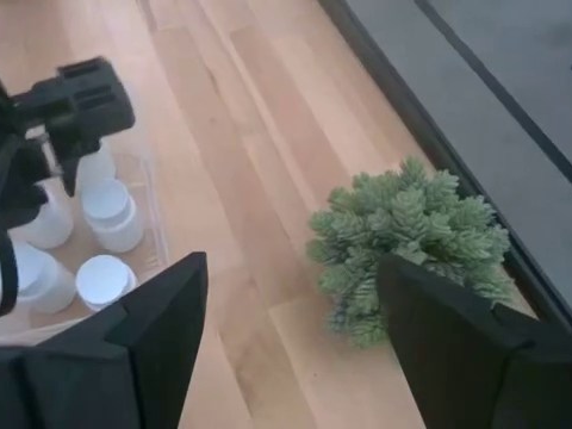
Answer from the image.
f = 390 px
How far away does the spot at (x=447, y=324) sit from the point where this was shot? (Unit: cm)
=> 7.6 cm from the camera.
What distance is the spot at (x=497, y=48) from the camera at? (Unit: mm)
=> Somewhere near 1909 mm.
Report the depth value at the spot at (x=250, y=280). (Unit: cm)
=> Depth: 35.9 cm.
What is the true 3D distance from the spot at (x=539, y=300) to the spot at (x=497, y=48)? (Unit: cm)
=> Approximately 190.9 cm.
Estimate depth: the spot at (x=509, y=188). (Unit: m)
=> About 1.563 m from the camera.
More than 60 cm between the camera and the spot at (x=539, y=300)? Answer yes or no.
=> No
